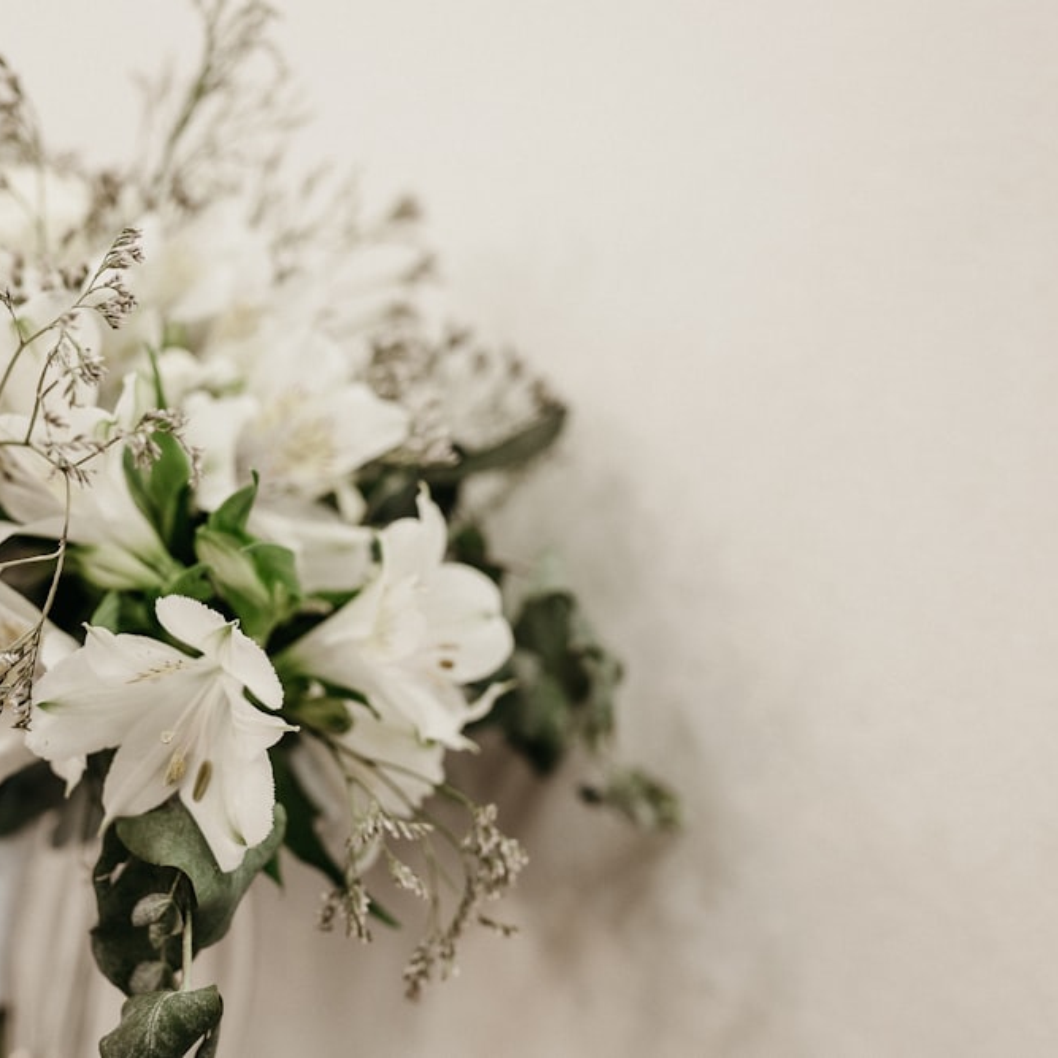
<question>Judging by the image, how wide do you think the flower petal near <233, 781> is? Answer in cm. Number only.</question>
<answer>1.9</answer>
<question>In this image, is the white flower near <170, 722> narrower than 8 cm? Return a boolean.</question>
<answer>true</answer>
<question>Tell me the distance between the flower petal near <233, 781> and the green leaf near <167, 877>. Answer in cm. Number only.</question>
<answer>3.0</answer>
